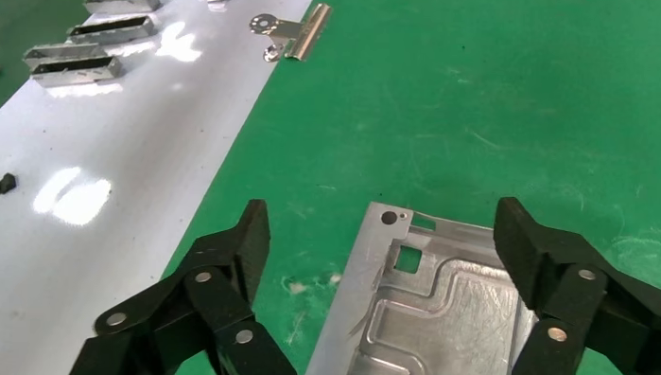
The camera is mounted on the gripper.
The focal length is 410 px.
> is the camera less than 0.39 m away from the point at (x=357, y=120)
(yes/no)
Yes
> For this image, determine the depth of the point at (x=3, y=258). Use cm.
45.0 cm
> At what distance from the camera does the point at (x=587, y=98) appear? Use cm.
26.6 cm
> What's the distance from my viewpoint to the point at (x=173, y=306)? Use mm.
109 mm
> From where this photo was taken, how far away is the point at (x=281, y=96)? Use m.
0.310 m
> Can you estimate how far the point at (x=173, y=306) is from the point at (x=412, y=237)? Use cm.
15.1 cm
